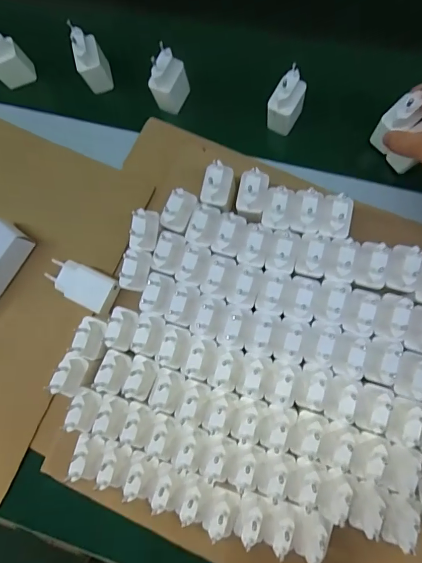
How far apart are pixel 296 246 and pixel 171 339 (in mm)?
146

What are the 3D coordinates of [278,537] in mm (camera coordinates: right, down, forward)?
(56, 215, 327)

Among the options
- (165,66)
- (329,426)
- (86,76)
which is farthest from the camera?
(86,76)

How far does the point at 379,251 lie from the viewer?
0.34m

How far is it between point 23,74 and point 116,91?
0.361 ft

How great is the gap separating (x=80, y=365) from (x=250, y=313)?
171 mm

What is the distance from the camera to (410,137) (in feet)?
1.16

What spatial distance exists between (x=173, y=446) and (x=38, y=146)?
0.50m

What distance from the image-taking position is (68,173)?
0.65 metres

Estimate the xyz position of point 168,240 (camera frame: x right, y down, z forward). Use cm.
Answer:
(-3.9, -3.8, 36.5)

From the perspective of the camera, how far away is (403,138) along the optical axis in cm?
35.9

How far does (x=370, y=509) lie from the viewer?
1.056 feet

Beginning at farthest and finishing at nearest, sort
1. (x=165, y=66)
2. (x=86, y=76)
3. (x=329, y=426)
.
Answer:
(x=86, y=76), (x=165, y=66), (x=329, y=426)

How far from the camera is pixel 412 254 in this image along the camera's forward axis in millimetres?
332

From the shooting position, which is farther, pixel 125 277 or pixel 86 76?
pixel 86 76

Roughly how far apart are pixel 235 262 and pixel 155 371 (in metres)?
0.13

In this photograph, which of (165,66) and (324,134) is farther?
(324,134)

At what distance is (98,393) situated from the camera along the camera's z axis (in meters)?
0.37

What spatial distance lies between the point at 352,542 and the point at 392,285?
0.846ft

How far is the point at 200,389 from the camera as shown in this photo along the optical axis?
0.36 metres

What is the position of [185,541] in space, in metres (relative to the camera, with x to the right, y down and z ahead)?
(-0.026, 0.264, 0.397)

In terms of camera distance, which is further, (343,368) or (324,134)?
(324,134)

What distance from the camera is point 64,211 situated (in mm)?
649
